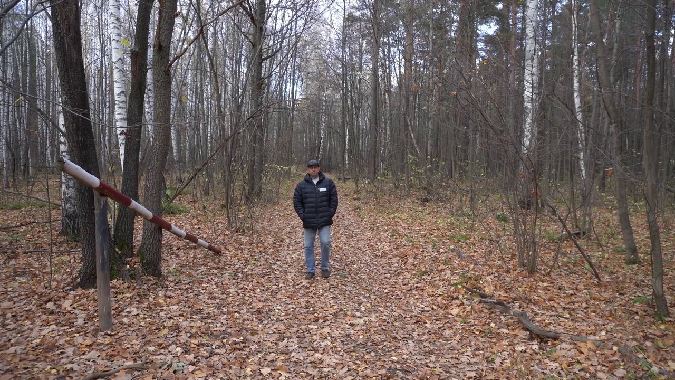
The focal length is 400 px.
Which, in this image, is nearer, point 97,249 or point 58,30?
point 97,249

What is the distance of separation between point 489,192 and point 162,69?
7205mm

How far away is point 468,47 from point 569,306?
519 cm

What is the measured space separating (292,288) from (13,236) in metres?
5.38

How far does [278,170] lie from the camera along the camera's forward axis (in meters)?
14.8

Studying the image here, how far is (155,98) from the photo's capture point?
19.7ft

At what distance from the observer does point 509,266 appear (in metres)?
7.46

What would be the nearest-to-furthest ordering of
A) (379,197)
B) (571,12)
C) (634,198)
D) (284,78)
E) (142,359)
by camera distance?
(142,359) < (571,12) < (634,198) < (379,197) < (284,78)

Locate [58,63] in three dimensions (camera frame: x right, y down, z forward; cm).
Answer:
(-357, -162, 505)

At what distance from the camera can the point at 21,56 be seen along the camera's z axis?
20344 millimetres

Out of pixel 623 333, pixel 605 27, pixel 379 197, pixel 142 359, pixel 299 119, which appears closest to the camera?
pixel 142 359

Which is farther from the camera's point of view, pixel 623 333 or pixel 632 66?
pixel 632 66

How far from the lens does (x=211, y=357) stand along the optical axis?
13.3 ft

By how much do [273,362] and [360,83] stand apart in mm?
21986

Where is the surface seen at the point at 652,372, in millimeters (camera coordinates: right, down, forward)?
(3021, 1750, 3799)

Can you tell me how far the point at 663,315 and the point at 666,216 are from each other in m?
9.38

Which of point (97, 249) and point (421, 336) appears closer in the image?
point (97, 249)

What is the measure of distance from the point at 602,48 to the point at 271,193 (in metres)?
11.2

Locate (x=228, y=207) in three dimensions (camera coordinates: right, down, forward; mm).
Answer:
(-2695, 437, 9789)

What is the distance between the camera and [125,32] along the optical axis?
60.4 feet

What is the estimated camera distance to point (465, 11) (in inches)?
508

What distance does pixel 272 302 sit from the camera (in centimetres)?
595

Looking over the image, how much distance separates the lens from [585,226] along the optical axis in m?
9.73
